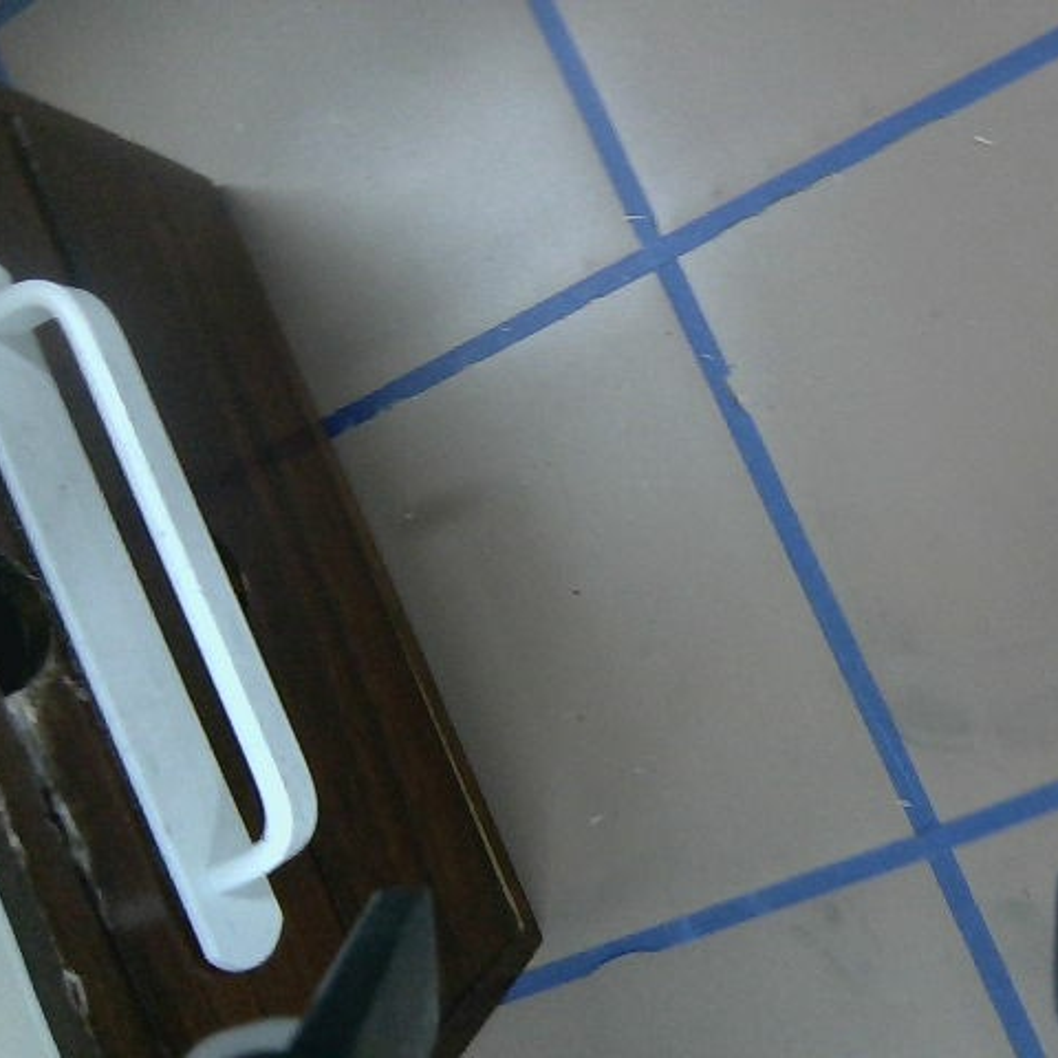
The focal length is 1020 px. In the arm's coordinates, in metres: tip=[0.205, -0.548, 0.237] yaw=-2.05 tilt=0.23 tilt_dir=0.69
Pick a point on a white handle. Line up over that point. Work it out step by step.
White handle: at (219, 869)
Spot straight below the gripper: (825, 679)
Error right in the picture ≈ -0.146 m
Error up in the picture ≈ -0.027 m
Picture right, in the arm's axes = (cos(yaw), sin(yaw)) = (cos(-2.05), sin(-2.05)) = (-0.461, -0.887)
Picture up, in the arm's axes = (-sin(yaw), cos(yaw)) = (0.887, -0.461)
Move = error right × picture right + error up × picture up = -0.146 × (-0.461, -0.887) + (-0.027) × (0.887, -0.461) = (0.043, 0.142) m
Target = tip + move = (0.205, -0.548) + (0.043, 0.142) = (0.248, -0.406) m
Distance to move = √(0.043² + 0.142²) = 0.148 m
Lined up before the move (within 0.02 m)? 0.148 ≥ 0.02, so no
